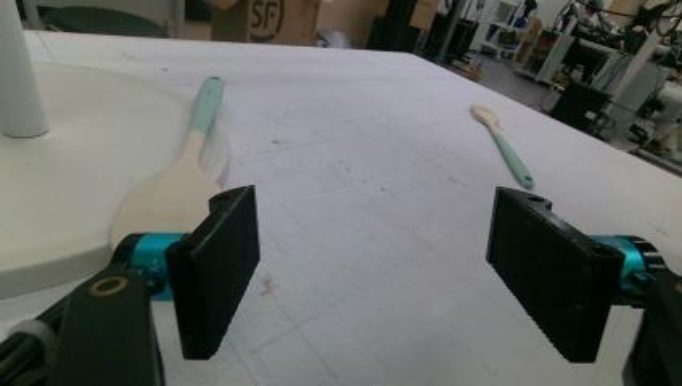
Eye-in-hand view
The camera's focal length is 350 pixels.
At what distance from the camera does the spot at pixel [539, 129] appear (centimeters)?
48.4 cm
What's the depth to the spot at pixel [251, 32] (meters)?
1.678 m
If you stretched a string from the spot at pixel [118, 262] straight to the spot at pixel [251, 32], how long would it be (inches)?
71.9 in
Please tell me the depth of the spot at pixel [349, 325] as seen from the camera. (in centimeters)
15.1 cm
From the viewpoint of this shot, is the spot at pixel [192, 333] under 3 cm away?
no
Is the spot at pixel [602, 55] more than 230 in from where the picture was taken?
no
